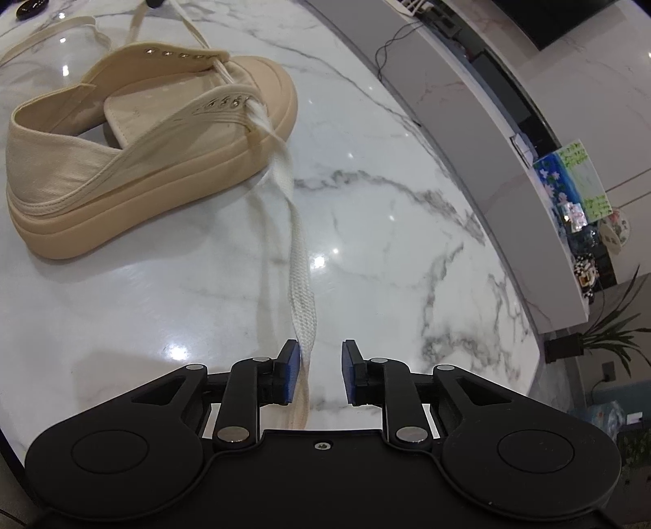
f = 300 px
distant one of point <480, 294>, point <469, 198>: point <469, 198>
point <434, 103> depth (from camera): 115.5 centimeters
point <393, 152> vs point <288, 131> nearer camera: point <288, 131>
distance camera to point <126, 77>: 13.3 centimeters
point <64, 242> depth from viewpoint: 13.0 centimeters
